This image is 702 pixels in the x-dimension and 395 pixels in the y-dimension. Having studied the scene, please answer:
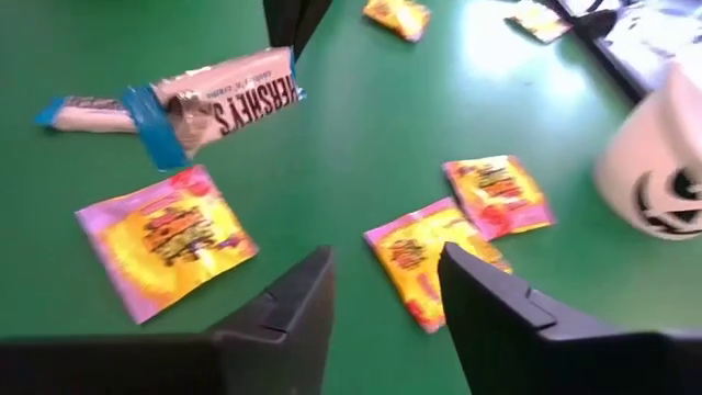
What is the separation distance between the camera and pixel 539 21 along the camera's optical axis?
0.531 metres

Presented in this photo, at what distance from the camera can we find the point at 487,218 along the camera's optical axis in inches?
11.23

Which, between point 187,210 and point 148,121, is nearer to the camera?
point 148,121

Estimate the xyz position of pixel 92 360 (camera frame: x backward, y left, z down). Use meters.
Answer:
(-0.034, 0.026, 0.016)

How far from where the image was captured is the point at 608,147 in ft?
1.138

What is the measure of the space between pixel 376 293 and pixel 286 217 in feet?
0.265

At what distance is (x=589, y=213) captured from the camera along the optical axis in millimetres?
325

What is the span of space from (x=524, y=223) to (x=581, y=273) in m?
0.060

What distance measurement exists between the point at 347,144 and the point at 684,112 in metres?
0.256

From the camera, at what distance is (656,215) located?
30.8cm

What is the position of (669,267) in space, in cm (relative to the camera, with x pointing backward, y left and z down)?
(-30.9, -27.4, 6.1)

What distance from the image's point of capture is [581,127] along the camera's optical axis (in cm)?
40.1

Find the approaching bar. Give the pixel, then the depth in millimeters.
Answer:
(224, 104), 152 millimeters

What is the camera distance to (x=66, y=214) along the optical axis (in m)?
0.215

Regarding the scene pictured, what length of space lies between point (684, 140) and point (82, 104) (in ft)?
1.451

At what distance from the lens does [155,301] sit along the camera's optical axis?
0.635ft

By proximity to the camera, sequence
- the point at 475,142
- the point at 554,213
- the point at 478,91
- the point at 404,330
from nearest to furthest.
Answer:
the point at 404,330 < the point at 554,213 < the point at 475,142 < the point at 478,91

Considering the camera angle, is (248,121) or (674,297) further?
(674,297)
